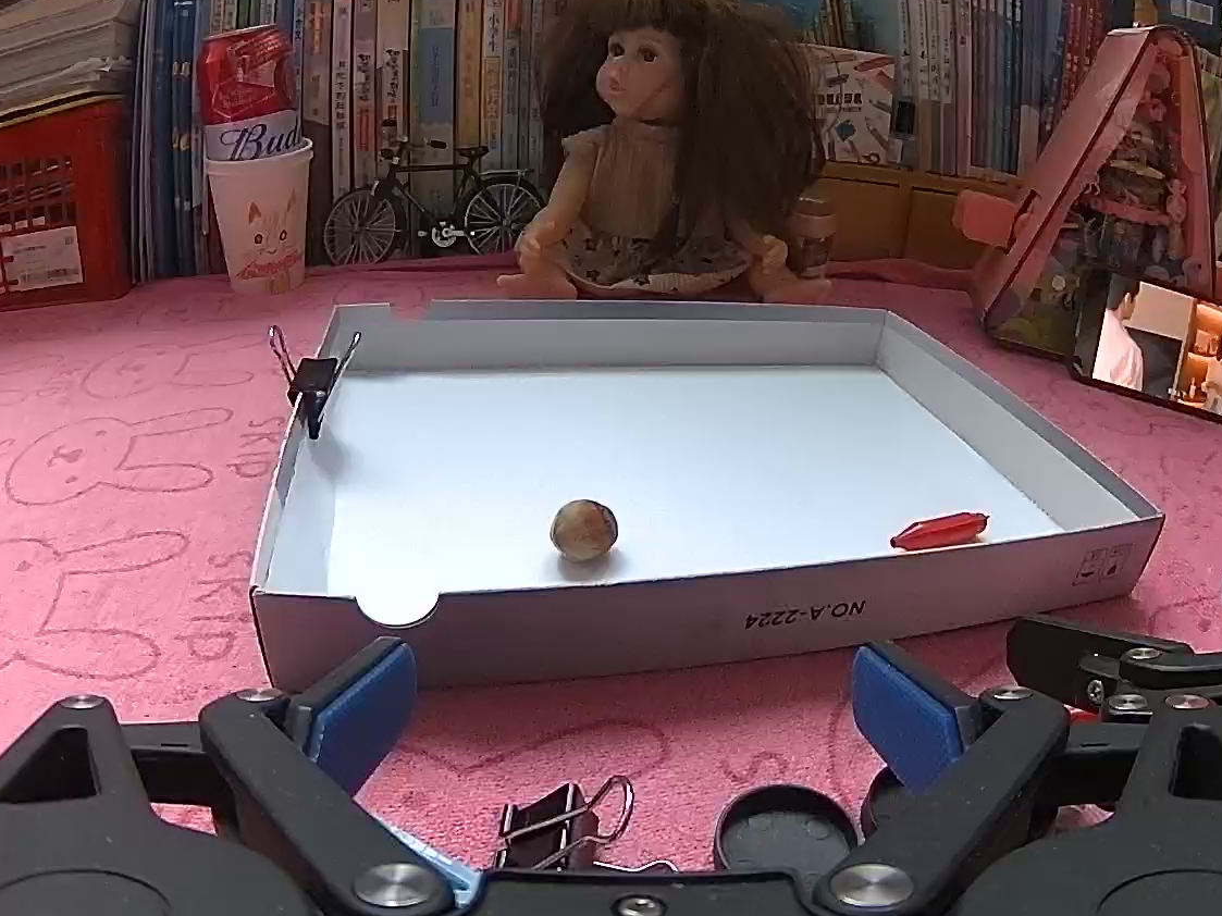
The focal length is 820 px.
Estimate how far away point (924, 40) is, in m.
0.598
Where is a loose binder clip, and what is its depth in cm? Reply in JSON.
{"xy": [562, 824], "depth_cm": 15.8}
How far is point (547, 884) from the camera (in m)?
0.061
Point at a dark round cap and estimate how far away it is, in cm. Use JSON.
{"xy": [779, 839], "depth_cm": 17.0}
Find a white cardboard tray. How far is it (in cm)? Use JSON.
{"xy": [1024, 444], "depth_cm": 33.2}
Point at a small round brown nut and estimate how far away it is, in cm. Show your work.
Location: (584, 527)
Endpoints: (550, 531), (617, 531)
Size in pixels = 617 - 550 = 67 px
True size ≈ 2.1 cm
Depth = focal length × true size / size in pixels = 820 × 2.1 / 67 = 25.7 cm
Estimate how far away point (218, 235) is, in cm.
52.3
